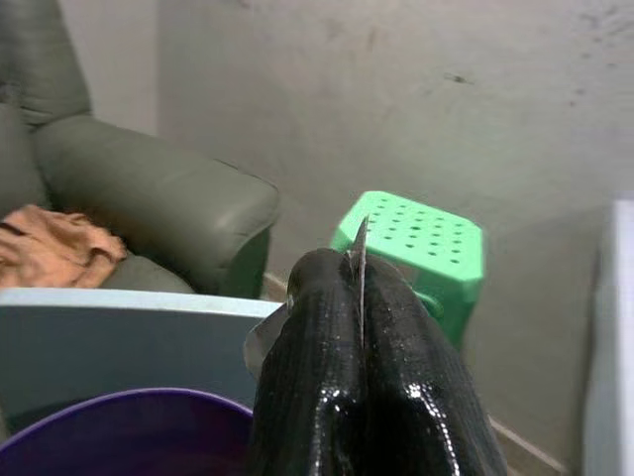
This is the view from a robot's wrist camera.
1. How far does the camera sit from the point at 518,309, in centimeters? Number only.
89.2
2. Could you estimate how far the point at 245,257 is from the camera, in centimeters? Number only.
78.1
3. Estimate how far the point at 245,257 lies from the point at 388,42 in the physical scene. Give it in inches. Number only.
22.1
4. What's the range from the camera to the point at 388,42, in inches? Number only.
34.6
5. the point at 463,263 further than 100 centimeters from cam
no
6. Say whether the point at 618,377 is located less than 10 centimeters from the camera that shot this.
no
